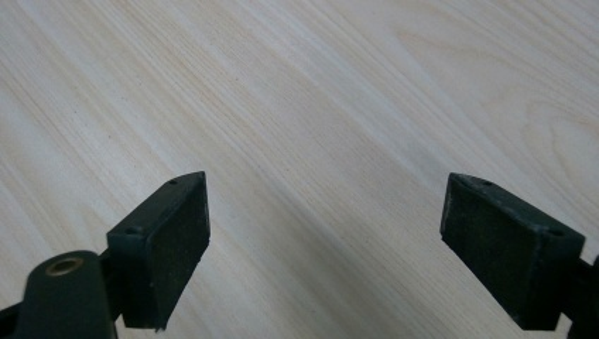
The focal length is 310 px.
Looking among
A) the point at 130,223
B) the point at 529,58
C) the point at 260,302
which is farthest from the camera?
the point at 529,58

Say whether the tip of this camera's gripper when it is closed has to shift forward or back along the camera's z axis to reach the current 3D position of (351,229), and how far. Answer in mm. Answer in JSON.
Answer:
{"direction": "forward", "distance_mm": 26}

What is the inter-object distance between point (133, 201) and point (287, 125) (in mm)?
81

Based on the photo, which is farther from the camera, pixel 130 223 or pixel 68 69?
pixel 68 69

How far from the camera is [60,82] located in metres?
0.16

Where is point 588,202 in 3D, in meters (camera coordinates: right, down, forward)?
(0.131, 0.015, 0.138)

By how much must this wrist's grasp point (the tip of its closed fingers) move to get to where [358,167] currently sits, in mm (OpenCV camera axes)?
(19, -7, 32)

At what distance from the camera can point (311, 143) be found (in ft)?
0.49

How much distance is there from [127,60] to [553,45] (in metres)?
0.22

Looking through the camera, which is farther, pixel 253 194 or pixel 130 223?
pixel 253 194

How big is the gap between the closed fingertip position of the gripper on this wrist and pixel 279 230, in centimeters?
3.9

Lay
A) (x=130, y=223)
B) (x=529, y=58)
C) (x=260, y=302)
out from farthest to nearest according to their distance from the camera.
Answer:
1. (x=529, y=58)
2. (x=260, y=302)
3. (x=130, y=223)

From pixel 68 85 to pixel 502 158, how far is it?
0.22 metres

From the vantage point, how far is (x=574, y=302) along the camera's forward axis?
64 mm

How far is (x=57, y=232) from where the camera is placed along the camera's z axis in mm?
142

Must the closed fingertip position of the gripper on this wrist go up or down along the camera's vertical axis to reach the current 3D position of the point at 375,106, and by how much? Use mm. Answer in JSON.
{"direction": "up", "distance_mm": 37}

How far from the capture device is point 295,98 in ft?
0.50

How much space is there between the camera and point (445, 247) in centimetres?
13.6

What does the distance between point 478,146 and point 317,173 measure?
7.8 cm

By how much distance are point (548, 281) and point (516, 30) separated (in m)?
0.15

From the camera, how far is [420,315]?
130 mm

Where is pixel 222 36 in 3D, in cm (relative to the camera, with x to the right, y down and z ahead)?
(-4.1, -7.1, 16.3)

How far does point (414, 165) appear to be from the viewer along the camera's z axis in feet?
0.47

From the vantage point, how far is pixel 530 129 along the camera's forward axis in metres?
0.15

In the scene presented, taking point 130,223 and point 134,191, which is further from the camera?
point 134,191

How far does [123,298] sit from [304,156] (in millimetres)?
97

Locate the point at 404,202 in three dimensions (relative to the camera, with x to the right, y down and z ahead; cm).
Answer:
(4.8, 1.5, 14.1)
